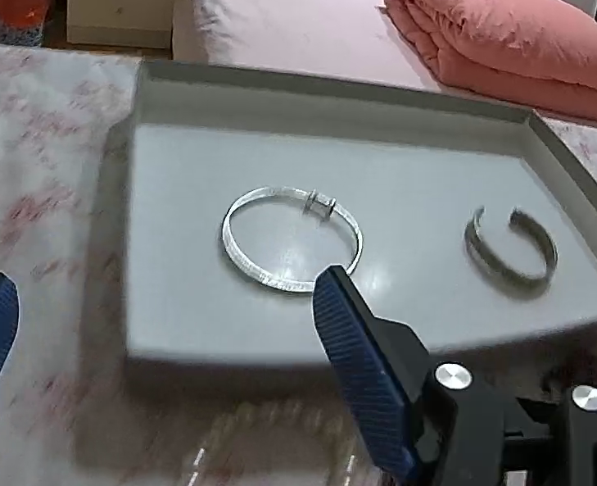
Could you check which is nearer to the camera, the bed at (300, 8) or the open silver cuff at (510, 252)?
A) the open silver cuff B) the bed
A)
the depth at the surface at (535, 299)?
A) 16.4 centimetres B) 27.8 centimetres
B)
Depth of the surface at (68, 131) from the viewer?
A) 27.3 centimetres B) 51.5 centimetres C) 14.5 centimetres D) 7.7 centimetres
A)
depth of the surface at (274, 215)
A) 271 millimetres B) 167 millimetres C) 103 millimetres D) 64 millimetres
A)
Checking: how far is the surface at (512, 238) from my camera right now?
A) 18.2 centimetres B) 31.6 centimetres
B)
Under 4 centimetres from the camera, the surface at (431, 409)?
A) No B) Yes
A)
